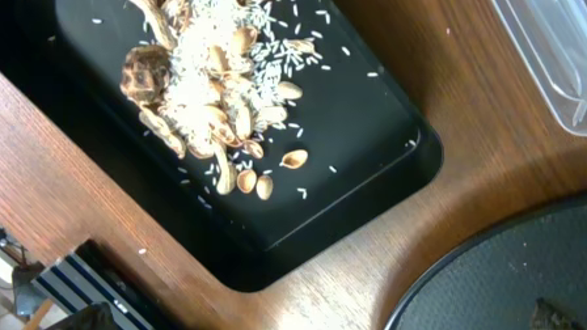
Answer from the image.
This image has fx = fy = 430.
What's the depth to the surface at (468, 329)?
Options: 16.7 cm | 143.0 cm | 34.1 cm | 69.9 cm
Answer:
34.1 cm
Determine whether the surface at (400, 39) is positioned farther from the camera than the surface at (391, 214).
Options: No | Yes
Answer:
No
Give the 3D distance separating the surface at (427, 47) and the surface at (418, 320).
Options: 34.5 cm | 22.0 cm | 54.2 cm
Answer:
22.0 cm
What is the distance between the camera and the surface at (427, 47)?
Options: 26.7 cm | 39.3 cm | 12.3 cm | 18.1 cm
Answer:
26.7 cm
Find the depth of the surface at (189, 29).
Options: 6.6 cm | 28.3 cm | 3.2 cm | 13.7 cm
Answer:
28.3 cm
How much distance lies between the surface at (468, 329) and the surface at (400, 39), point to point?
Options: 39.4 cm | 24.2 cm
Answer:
24.2 cm
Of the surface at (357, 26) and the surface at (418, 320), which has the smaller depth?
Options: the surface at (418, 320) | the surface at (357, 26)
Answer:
the surface at (357, 26)
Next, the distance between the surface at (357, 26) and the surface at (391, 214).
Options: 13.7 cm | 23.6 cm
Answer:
13.7 cm
